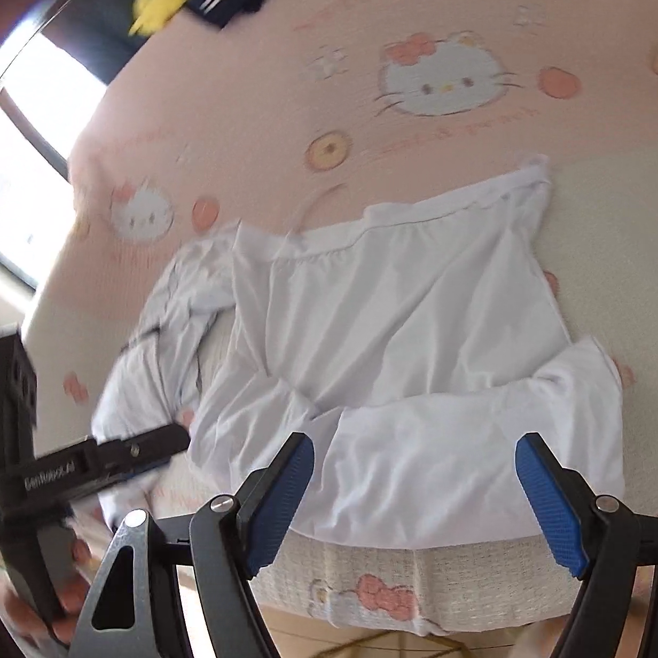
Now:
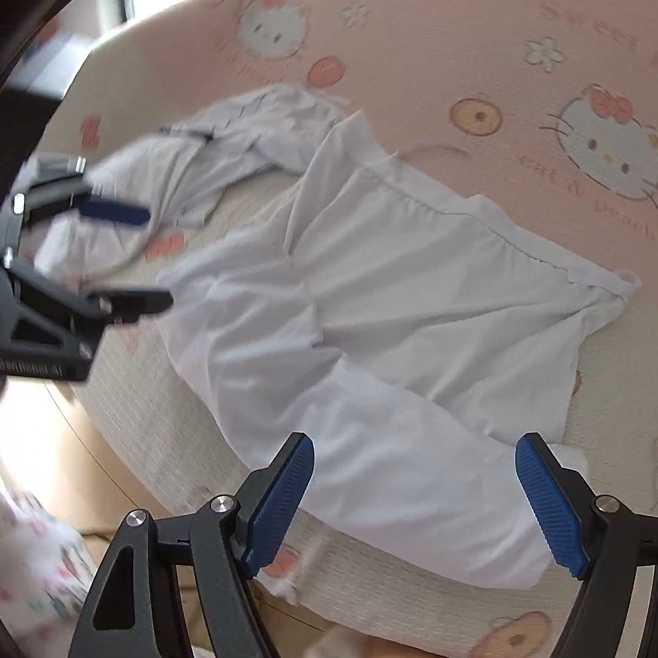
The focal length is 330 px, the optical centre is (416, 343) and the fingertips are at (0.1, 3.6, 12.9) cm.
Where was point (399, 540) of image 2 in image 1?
[469, 527]
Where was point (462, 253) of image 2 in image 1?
[385, 261]
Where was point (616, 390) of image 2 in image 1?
[594, 258]
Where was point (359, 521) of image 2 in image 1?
[424, 531]
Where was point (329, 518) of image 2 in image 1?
[405, 543]
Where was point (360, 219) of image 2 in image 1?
[296, 300]
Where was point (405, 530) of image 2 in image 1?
[463, 516]
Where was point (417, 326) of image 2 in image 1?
[385, 343]
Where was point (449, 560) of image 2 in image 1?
[521, 515]
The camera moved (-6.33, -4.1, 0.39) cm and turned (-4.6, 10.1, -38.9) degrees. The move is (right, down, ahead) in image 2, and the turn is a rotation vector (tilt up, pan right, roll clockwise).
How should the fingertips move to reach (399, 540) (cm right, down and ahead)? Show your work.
In image 1: (469, 527)
Lens distortion: too large to triangulate
Depth by eye ≈ 18.3 cm
Right of the camera ≈ -1.1 cm
Down from the camera ≈ 12.6 cm
From the fingertips = (right, down, depth) - fingertips = (-1.1, 12.6, 18.3) - (0.1, 3.6, 12.9) = (-1.2, 9.0, 5.4) cm
Is that point where the fingertips would close? no
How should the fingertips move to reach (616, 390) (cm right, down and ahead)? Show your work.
In image 1: (594, 258)
Lens distortion: too large to triangulate
Depth by eye ≈ 29.2 cm
Right of the camera ≈ 20.6 cm
Down from the camera ≈ 4.8 cm
From the fingertips = (right, down, depth) - fingertips = (20.6, 4.8, 29.2) - (0.1, 3.6, 12.9) = (20.5, 1.2, 16.3) cm
Is that point where the fingertips would close? no
